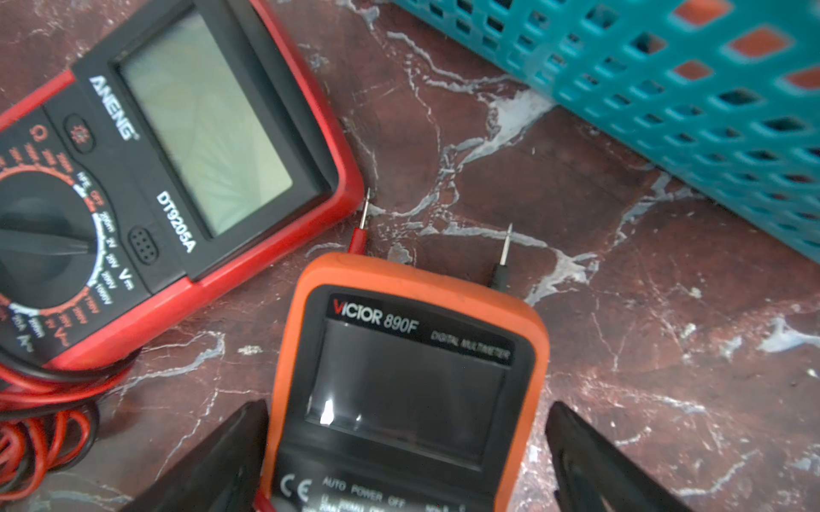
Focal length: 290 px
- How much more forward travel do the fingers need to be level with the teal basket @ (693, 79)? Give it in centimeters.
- approx. 0.8 cm
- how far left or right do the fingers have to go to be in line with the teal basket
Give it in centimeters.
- right: 6.1 cm
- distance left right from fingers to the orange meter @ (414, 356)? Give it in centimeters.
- right: 0.3 cm
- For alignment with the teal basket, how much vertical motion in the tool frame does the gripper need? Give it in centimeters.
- up: 9.1 cm
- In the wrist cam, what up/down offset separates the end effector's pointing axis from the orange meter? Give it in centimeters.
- up: 2.5 cm
